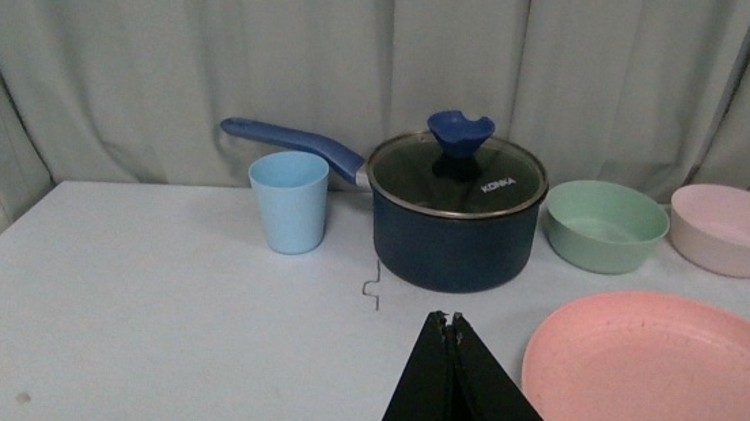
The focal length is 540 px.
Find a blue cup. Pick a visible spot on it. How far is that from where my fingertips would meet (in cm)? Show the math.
Where the fingertips would meet: at (433, 316), depth ≈ 10.2 cm
Blue cup: at (287, 234), depth ≈ 53.3 cm
Ahead = object depth − fingertip depth = 53.3 − 10.2 = 43.1 cm
Right of the fingertips ≈ -10.5 cm
Down from the fingertips ≈ 1.0 cm
Straight-line distance = √(ahead² + right² + down²) = √(43.1² + (-10.5)² + 1.0²) = 44.4 cm
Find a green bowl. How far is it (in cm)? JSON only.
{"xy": [605, 227], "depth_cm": 59.7}
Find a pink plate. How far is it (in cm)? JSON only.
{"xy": [682, 404], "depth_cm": 39.3}
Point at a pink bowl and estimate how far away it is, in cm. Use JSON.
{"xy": [719, 217], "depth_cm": 60.6}
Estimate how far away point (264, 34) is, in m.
0.527
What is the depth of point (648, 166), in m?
0.615
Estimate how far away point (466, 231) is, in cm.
46.0
